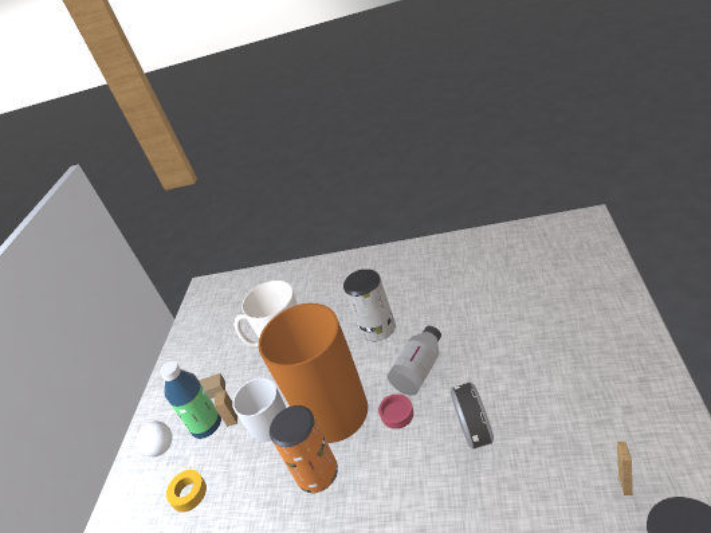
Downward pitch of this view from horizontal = 38°
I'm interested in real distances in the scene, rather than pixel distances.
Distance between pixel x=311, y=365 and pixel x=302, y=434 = 90 mm
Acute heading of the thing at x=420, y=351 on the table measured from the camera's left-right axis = 58°
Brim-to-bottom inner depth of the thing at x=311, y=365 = 184 mm
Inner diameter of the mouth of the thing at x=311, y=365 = 116 mm
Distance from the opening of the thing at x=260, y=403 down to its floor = 65 mm
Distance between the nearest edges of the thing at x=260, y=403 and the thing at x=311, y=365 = 16 mm
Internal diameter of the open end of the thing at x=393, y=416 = 44 mm
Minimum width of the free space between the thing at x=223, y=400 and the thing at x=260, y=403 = 24 mm
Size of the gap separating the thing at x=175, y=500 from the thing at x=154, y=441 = 59 mm
